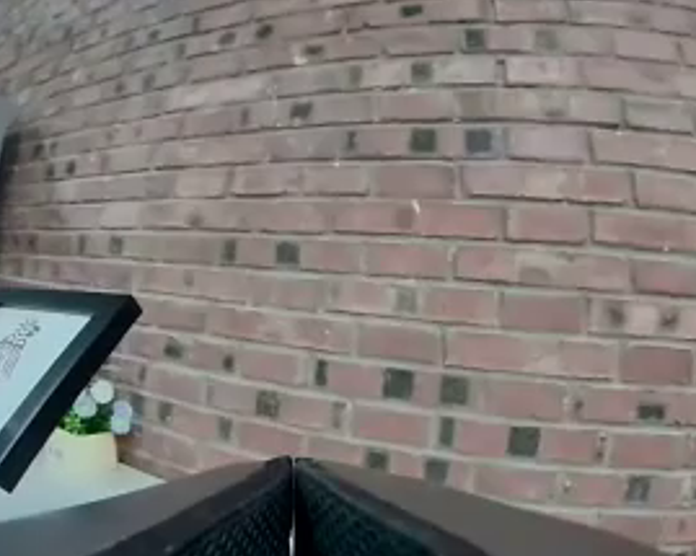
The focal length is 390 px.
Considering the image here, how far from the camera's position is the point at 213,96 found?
642mm

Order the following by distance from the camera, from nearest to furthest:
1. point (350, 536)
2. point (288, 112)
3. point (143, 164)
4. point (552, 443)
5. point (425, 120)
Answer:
point (350, 536) → point (552, 443) → point (425, 120) → point (288, 112) → point (143, 164)

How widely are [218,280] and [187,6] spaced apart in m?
0.59

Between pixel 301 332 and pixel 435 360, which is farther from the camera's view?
pixel 301 332

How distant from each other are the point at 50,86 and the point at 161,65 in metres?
0.39

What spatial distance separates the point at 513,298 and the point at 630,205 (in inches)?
8.29

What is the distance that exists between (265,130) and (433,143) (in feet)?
0.89

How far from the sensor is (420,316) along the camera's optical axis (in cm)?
53.5

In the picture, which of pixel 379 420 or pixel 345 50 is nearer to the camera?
pixel 379 420

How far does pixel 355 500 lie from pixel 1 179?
1.20 meters

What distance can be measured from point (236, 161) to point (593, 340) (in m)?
0.60

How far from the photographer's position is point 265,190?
603mm

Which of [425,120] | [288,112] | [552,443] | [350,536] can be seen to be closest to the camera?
[350,536]

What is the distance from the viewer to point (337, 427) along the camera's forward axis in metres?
0.55

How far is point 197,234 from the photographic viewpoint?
625 mm

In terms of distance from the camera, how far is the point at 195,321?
0.61m

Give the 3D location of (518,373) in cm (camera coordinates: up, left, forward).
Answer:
(-12.6, -22.7, 49.9)

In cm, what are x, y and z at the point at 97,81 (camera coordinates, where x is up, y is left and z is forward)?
(45.3, 55.9, 72.4)

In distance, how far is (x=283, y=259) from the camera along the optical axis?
58.7 centimetres

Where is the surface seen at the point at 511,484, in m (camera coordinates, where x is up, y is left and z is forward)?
(-0.278, -0.225, 0.484)

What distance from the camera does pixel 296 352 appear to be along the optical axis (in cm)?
57.0

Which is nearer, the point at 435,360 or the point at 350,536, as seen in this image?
the point at 350,536

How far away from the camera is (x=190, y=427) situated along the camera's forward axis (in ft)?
1.96
